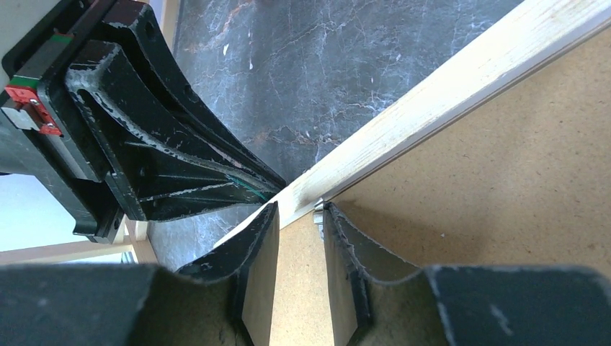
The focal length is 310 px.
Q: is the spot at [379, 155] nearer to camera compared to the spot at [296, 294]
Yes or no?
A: yes
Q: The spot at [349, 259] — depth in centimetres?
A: 8.0
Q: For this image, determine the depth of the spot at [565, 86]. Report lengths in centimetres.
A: 8.5
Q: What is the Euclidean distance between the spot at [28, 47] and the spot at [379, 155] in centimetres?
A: 12.5
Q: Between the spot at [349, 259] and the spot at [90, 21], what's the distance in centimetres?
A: 12.2
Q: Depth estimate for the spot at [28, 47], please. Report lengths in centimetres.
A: 9.9
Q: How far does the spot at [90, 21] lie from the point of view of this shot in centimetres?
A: 11.2
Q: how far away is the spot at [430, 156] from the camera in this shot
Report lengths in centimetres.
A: 11.4
